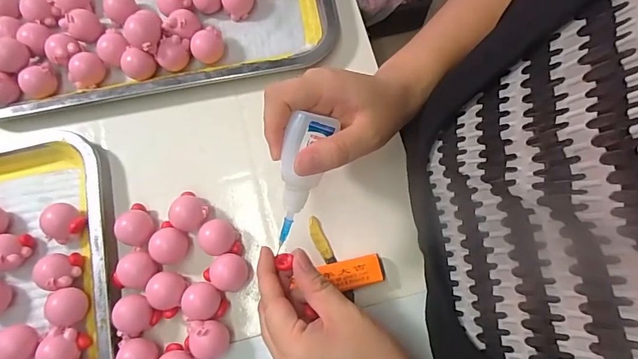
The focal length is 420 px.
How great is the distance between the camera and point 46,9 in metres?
0.407

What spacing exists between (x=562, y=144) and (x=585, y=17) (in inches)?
2.58

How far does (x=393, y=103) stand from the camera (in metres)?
0.291

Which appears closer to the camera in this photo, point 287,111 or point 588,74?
point 588,74

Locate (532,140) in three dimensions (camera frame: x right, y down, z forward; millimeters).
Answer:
(113, -20, 221)

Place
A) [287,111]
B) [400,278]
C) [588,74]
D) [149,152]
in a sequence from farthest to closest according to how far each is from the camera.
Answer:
1. [149,152]
2. [400,278]
3. [287,111]
4. [588,74]

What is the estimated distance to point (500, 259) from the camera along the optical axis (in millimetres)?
235

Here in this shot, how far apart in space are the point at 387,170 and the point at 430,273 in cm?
11.8

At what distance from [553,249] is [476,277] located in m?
0.050

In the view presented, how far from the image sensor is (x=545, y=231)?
0.214 metres

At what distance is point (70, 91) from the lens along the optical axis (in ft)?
1.325

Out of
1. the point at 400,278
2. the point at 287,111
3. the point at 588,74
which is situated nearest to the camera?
the point at 588,74

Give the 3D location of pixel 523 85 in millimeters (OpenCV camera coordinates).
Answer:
(114, -53, 234)

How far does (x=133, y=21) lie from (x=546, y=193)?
1.147ft

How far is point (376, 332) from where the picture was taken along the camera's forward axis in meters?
0.261

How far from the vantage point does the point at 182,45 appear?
1.268 ft

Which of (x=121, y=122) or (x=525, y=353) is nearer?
(x=525, y=353)

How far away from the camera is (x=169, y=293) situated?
331 mm

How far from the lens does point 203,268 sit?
14.07 inches

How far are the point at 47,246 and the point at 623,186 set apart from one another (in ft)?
1.343

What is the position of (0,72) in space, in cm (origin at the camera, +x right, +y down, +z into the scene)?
(-28.9, -9.7, 37.9)

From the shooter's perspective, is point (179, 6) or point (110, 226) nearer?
point (110, 226)

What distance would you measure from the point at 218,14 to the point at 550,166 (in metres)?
0.336
